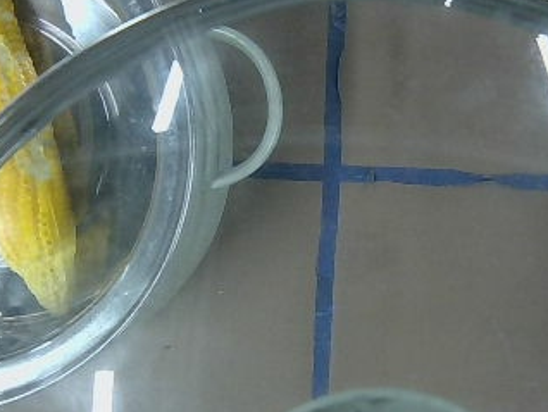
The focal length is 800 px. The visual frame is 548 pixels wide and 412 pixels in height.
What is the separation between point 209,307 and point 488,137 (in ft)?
0.632

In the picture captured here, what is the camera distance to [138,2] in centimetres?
33.5

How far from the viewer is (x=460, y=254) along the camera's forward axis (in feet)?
1.524

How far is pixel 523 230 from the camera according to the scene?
46.1 cm

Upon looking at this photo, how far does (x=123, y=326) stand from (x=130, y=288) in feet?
0.054

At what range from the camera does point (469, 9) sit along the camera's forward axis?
0.611 feet

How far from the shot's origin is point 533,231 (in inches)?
18.13

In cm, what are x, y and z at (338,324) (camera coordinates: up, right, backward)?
(-7.1, 3.9, -47.3)

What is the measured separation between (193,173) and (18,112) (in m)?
0.151

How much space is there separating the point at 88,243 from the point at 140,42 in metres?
0.231

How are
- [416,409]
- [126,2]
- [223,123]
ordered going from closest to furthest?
[416,409] < [126,2] < [223,123]

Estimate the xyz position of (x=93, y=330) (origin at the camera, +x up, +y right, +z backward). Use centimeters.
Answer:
(-5.4, -7.8, -35.1)

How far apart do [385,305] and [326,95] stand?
128 millimetres

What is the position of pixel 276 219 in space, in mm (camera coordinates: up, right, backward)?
(-8, 2, -470)

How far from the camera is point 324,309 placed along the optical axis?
47.2 cm

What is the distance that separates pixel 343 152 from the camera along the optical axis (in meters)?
0.464

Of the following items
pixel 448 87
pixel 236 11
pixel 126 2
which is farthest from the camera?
pixel 448 87

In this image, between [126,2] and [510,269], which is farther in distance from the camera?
[510,269]

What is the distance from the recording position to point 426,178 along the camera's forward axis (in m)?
0.462

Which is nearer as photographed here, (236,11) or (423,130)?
(236,11)

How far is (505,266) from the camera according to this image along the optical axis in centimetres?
46.3

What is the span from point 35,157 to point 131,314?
98 millimetres

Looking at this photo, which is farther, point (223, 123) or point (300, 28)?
point (300, 28)
